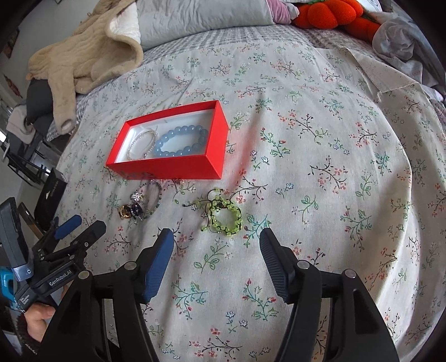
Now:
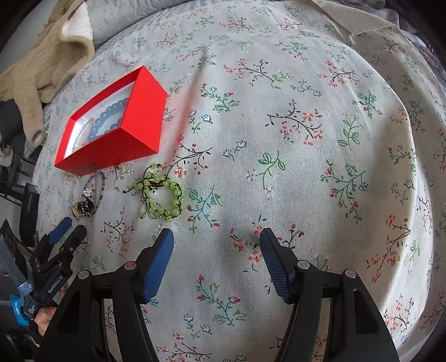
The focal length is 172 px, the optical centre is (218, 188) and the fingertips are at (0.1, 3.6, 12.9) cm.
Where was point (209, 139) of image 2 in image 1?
[265, 177]
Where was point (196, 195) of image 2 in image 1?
[253, 219]
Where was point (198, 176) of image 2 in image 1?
[255, 205]
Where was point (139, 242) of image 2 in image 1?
[196, 250]
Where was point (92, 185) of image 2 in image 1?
[142, 191]
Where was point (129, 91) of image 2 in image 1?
[201, 119]
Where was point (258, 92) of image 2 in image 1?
[304, 145]
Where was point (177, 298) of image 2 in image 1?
[225, 297]
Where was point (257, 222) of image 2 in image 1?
[295, 244]
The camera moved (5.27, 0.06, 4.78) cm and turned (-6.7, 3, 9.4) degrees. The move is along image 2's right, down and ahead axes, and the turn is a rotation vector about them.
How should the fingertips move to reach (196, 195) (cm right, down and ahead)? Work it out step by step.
Match in image 1: (253, 219)
Lens distortion: small
With the camera's turn undone = (253, 219) rotated by (6.7, -3, -9.4) degrees = (246, 193)
Shift in x = 246 - 196 = 50 px
Pixels from centre = 246 - 218 = 28 px
Depth = (focal length * move right - pixels from centre * move ahead) / shift = (172 * 5.27 - 28 * 4.78) / 50 = (906.44 - 133.84) / 50 = 772.6 / 50 = 15.5 cm
Right of the camera = (x - centre x) * depth / focal length = (196 - 218) * 15.5 / 172 = -2.0 cm
Down from the camera = (y - centre y) * depth / focal length = (195 - 188) * 15.5 / 172 = 0.6 cm
From the fingertips = (right, down, depth) - fingertips = (-2.0, 0.6, 15.5) - (0.1, 3.6, 12.9) = (-2.1, -3.0, 2.6) cm
Between the fingers? no
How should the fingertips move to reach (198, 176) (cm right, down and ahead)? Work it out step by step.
Match in image 1: (255, 205)
Lens distortion: small
With the camera's turn undone = (255, 205) rotated by (6.7, -3, -9.4) degrees = (246, 179)
Shift in x = 246 - 198 = 48 px
Pixels from centre = 246 - 218 = 28 px
Depth = (focal length * move right - pixels from centre * move ahead) / shift = (172 * 5.27 - 28 * 4.78) / 48 = (906.44 - 133.84) / 48 = 772.6 / 48 = 16.1 cm
Right of the camera = (x - centre x) * depth / focal length = (198 - 218) * 16.1 / 172 = -1.9 cm
Down from the camera = (y - centre y) * depth / focal length = (176 - 188) * 16.1 / 172 = -1.1 cm
From the fingertips = (right, down, depth) - fingertips = (-1.9, -1.1, 16.1) - (0.1, 3.6, 12.9) = (-2.0, -4.7, 3.2) cm
Between the fingers? no
